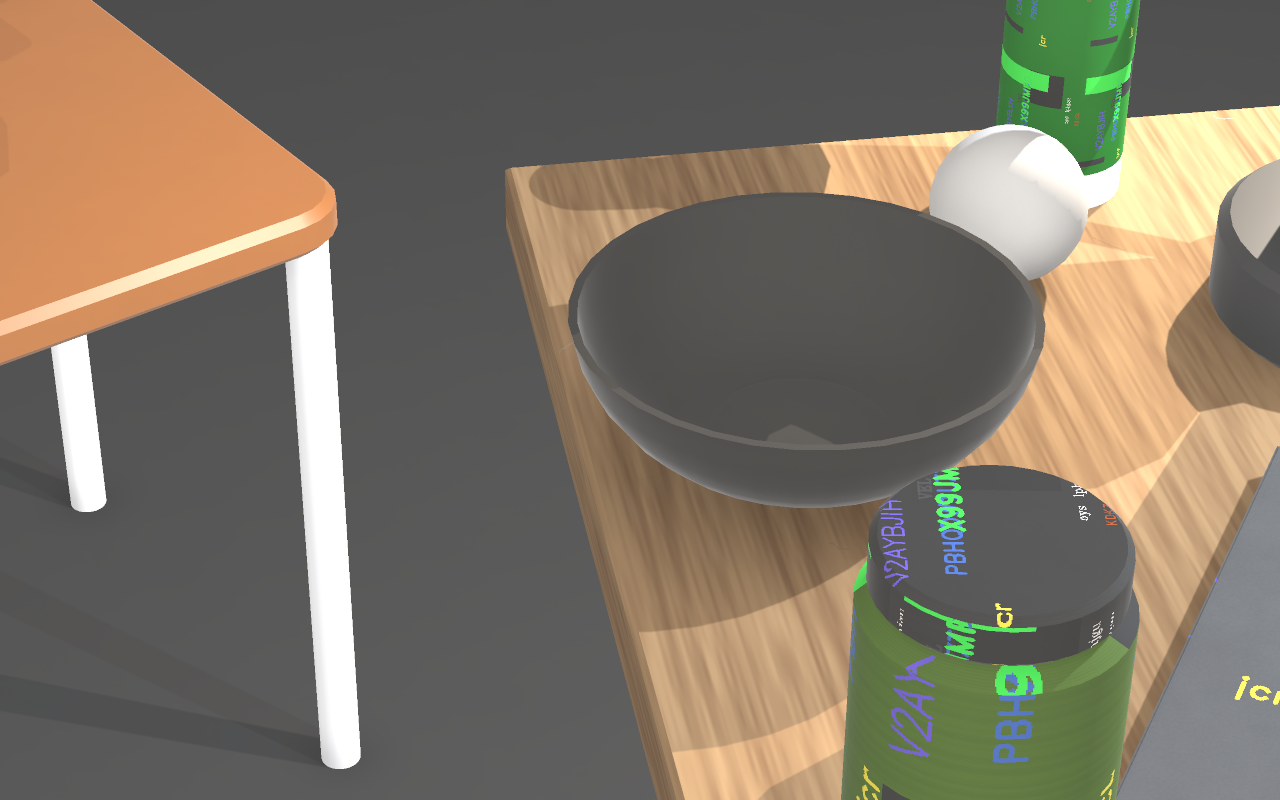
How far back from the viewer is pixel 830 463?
2.902 ft

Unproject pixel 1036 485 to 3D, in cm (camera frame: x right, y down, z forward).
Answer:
(9.8, 2.1, 71.8)

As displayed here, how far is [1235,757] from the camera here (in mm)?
824

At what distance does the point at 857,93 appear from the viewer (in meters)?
2.907

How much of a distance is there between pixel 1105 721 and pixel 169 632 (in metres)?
1.570

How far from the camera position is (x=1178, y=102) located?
2896 millimetres

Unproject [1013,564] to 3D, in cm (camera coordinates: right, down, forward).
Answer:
(8.9, 3.9, 69.2)

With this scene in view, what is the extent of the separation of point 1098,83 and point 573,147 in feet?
5.795

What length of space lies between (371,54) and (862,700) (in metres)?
2.319

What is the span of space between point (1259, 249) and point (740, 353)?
0.183 metres

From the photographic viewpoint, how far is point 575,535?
2301 mm

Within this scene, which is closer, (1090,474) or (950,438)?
(950,438)

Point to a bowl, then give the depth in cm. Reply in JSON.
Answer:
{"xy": [805, 344], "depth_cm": 100.5}

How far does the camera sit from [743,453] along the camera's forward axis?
34.89 inches

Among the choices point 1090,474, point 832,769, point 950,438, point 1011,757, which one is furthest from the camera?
point 1090,474

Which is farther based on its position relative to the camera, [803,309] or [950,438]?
[803,309]

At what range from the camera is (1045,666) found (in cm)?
68.5

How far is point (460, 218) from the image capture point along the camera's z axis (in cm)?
270.2
